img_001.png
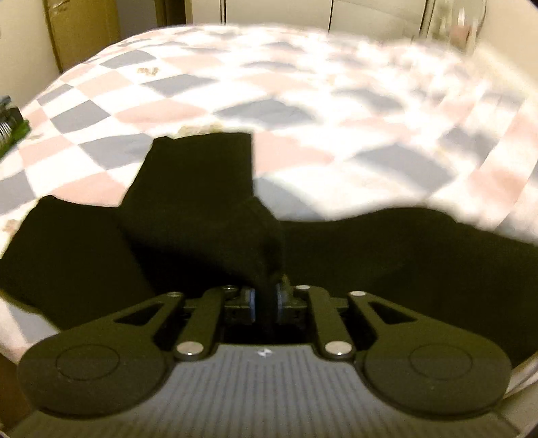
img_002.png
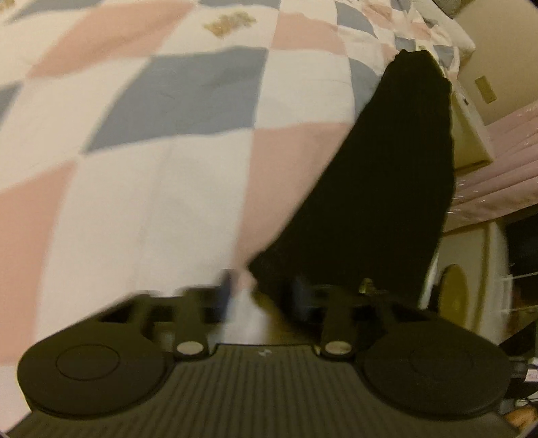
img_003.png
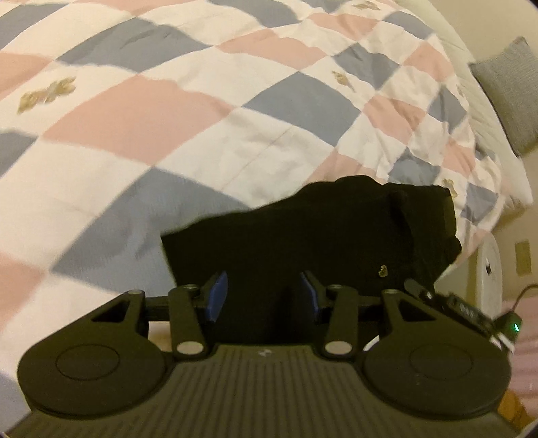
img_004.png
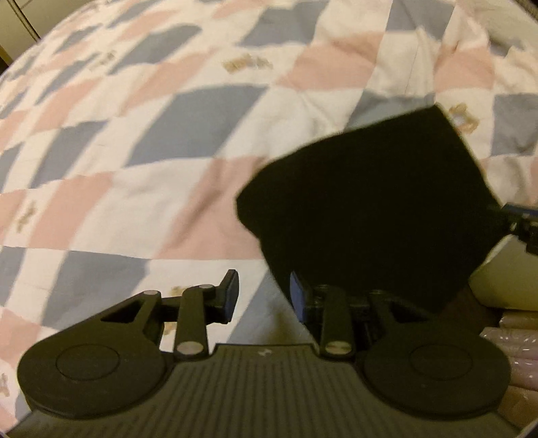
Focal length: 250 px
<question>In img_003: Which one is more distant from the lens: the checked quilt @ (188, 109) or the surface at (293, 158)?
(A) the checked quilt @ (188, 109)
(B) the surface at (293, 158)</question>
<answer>B</answer>
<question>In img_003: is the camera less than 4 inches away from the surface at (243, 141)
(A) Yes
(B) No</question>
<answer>B</answer>
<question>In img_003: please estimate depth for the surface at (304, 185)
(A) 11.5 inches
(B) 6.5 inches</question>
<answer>A</answer>
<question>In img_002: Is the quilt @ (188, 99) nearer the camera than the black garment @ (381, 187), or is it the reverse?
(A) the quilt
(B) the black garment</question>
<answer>A</answer>
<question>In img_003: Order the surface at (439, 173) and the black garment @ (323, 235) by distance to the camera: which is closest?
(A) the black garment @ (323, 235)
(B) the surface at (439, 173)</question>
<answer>A</answer>
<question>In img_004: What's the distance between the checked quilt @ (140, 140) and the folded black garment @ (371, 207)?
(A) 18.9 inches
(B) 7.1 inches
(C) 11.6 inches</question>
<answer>C</answer>
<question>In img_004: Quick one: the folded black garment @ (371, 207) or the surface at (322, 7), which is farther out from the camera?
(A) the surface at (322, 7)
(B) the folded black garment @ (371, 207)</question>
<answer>A</answer>
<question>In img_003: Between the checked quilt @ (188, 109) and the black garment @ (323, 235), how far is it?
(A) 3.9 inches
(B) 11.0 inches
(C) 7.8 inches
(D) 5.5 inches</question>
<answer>C</answer>
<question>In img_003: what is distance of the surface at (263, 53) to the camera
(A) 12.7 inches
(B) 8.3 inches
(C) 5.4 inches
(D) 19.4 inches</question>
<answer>A</answer>
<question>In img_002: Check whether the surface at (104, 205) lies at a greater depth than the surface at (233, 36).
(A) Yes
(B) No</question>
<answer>B</answer>
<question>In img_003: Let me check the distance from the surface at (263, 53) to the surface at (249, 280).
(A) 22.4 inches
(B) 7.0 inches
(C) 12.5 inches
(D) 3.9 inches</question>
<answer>C</answer>
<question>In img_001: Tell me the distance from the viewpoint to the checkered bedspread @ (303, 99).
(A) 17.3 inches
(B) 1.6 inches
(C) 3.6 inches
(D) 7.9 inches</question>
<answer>A</answer>
